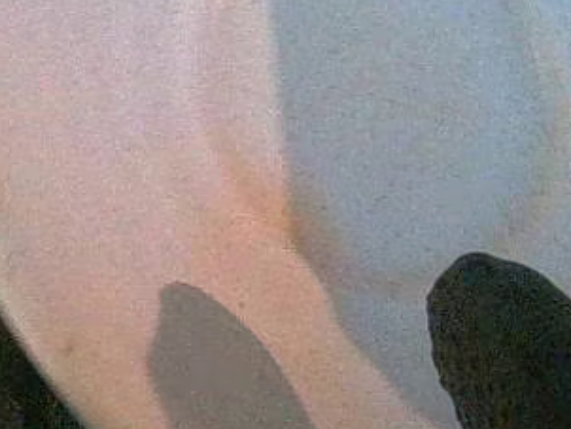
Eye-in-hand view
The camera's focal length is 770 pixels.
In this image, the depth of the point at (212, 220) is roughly 11.9 centimetres.
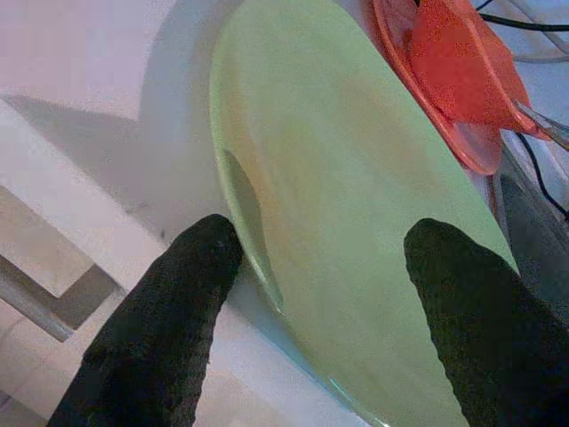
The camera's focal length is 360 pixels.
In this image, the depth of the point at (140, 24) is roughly 12.1 centimetres.
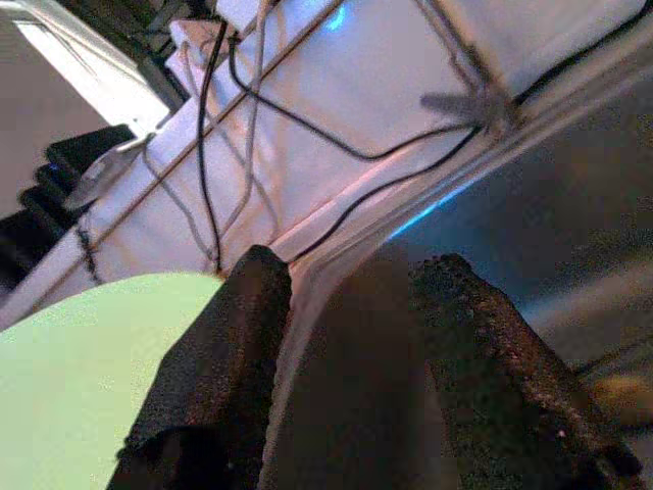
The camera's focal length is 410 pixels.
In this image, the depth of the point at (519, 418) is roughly 6.2 centimetres.
